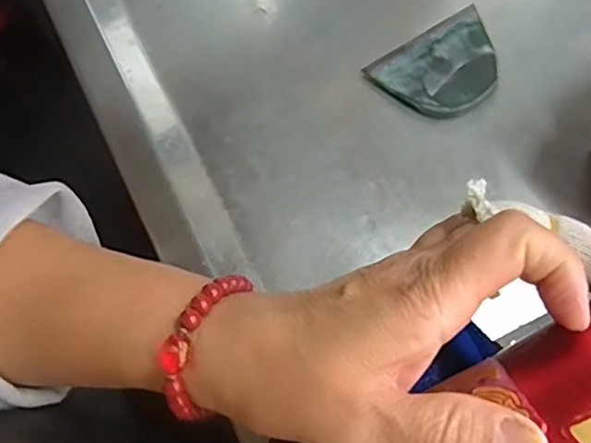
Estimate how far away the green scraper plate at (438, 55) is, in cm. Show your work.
Opposite edges: (367, 80), (478, 13)
Physical span ~ 8.0 cm
Span in pixels = sqrt((478 - 367)**2 + (80 - 13)**2) = 130 px
Focal length ~ 600 px
Distance = focal length * physical span / span in pixels = 600 * 8.0 / 130 = 36.9 cm
